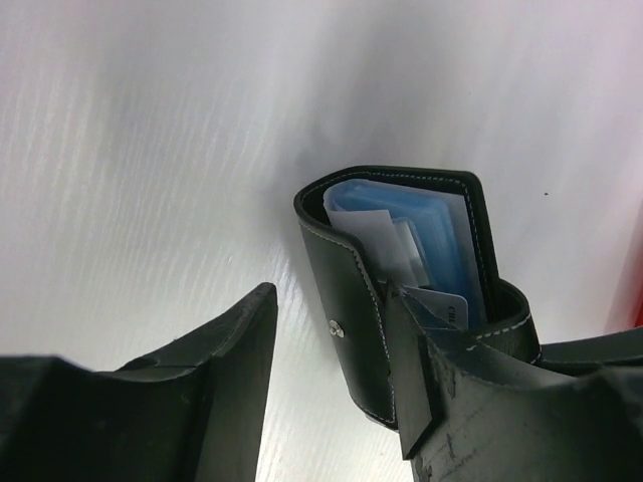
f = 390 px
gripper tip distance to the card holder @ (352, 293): 1.1 cm
